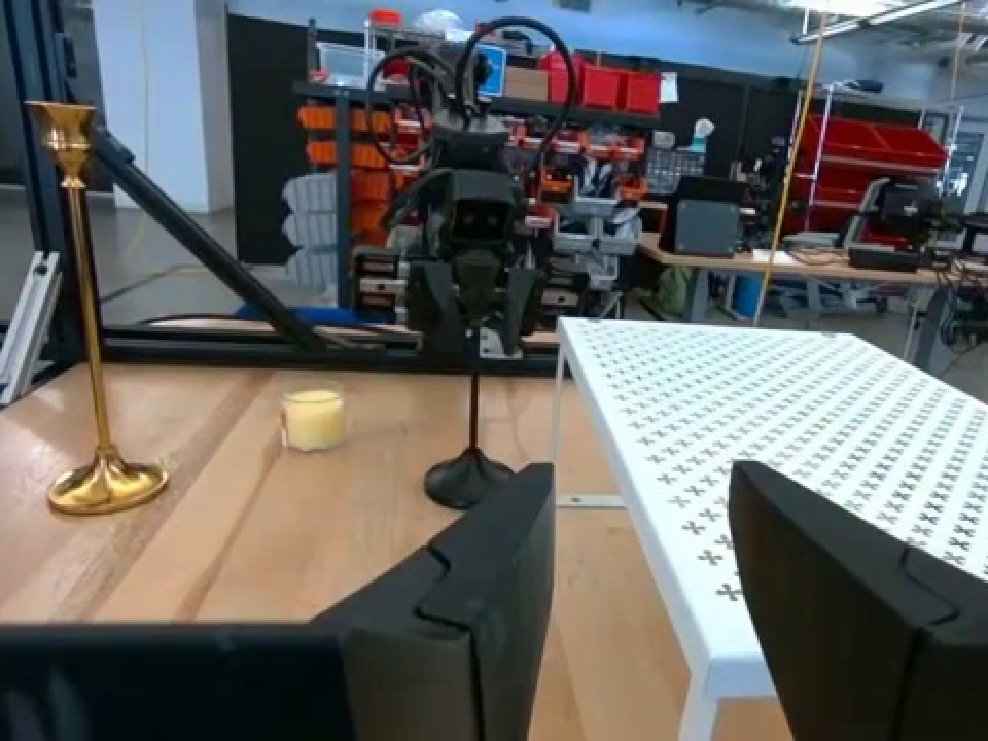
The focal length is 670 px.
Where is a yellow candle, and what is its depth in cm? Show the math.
Position in the image: (315, 404)
Endpoints: (285, 419), (344, 419)
Size in pixels = 344 − 285 = 59 px
Actual size ≈ 4.5 cm
Depth = focal length × actual size / size in pixels = 670 × 4.5 / 59 = 51.1 cm
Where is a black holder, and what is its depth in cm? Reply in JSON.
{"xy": [466, 476], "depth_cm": 48.5}
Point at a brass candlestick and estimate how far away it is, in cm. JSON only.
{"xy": [110, 484], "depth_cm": 43.3}
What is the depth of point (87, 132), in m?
0.38
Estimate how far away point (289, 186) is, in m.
2.89
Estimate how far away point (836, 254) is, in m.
2.98
